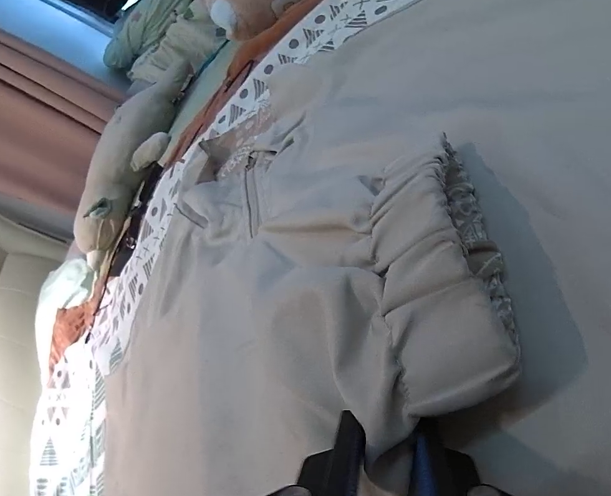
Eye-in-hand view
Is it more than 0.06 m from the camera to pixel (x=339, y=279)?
Yes
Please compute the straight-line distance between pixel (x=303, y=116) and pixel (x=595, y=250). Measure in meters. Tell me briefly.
approx 0.246 m
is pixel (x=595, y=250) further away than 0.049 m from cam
Yes
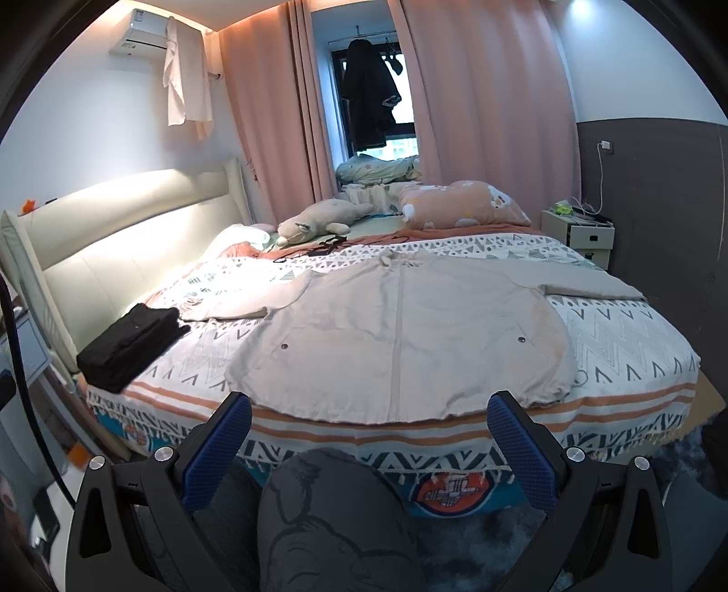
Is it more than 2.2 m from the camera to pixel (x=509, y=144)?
No
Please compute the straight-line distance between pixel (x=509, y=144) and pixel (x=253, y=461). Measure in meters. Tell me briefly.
approx 2.132 m
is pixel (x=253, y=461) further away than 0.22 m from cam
Yes
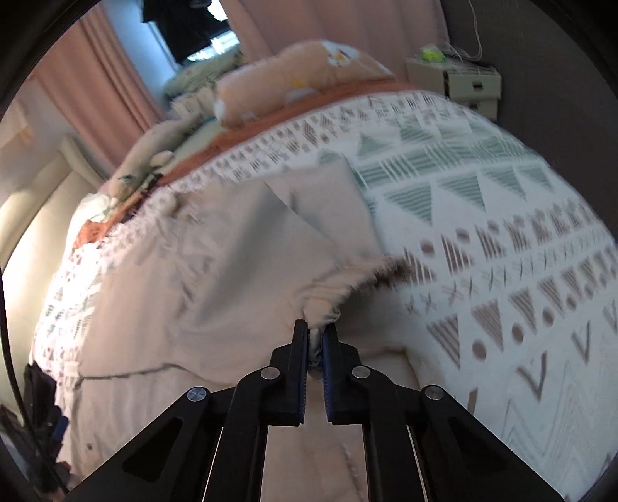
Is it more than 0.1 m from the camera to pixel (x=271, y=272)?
Yes
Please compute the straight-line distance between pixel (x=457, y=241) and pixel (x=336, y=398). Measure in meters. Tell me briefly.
approx 0.226 m
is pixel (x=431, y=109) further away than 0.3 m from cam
Yes
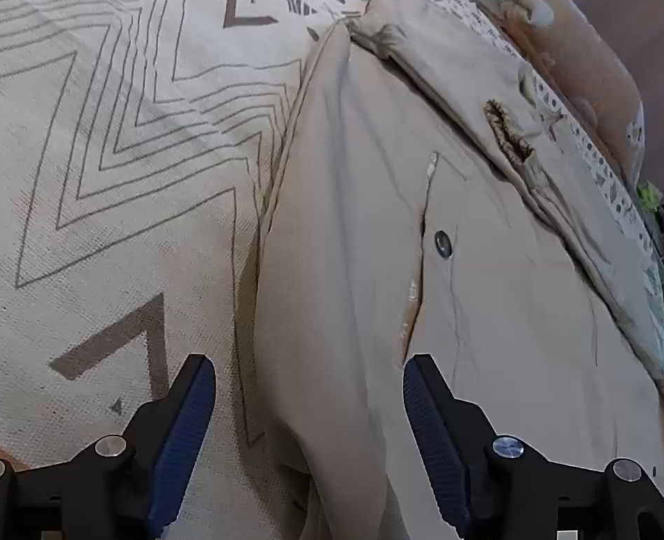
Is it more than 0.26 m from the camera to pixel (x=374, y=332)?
No
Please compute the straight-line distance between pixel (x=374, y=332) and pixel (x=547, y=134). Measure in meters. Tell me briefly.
approx 0.589 m
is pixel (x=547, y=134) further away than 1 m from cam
No
